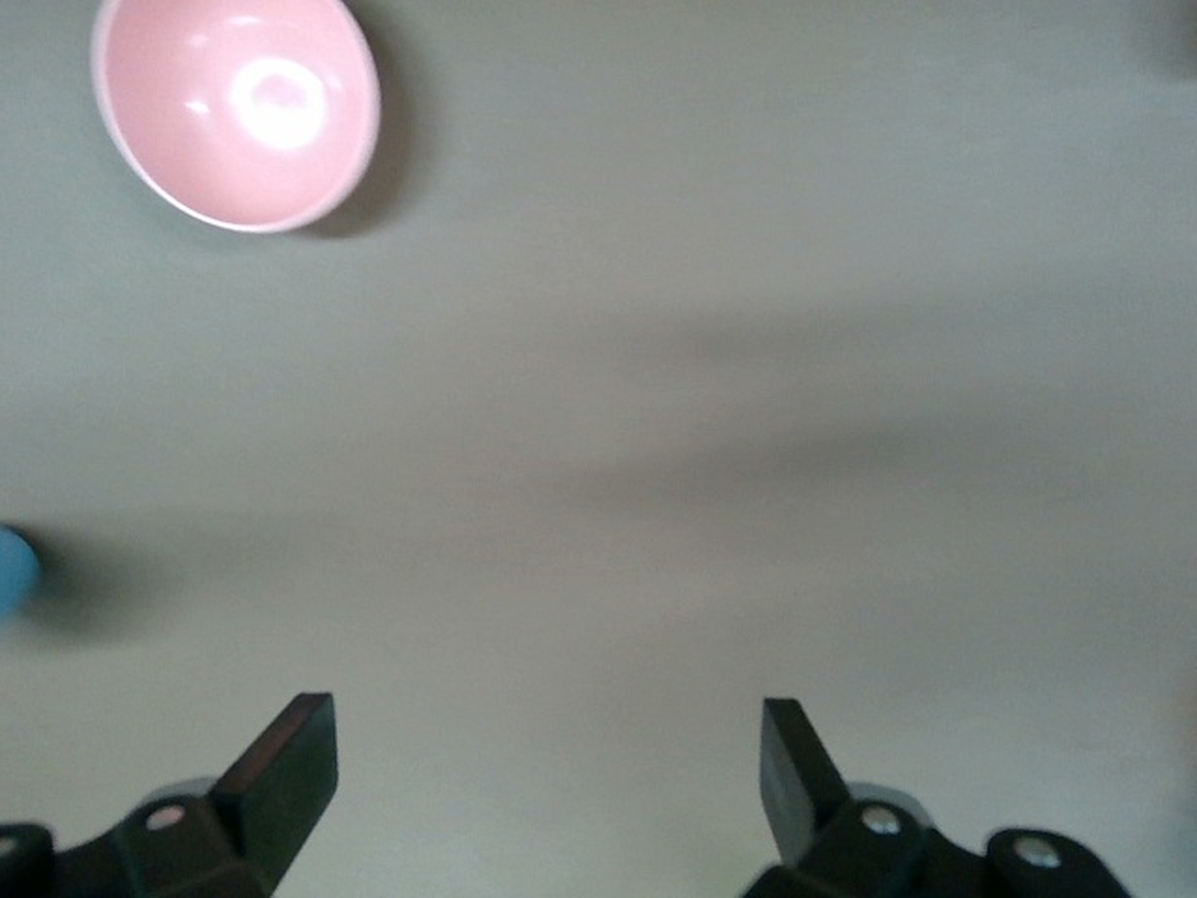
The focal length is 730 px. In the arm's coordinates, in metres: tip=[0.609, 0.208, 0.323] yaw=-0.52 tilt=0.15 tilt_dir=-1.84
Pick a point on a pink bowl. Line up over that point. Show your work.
Pink bowl: pixel (236, 103)
Going straight down, the gripper lands at: (561, 412)
Error right in the picture ≈ -0.178 m
Error up in the picture ≈ 0.188 m
Picture right, in the arm's axes = (cos(yaw), sin(yaw)) = (cos(-0.52), sin(-0.52)) = (0.868, -0.497)
Picture up, in the arm's axes = (-sin(yaw), cos(yaw)) = (0.497, 0.868)
Move = error right × picture right + error up × picture up = -0.178 × (0.868, -0.497) + 0.188 × (0.497, 0.868) = (-0.061, 0.252) m
Goal = tip + move = (0.609, 0.208) + (-0.061, 0.252) = (0.548, 0.460) m
Distance to move = √((-0.061)² + 0.252²) = 0.259 m
Lined up to begin with (within 0.02 m)? 0.259 ≥ 0.02, so no
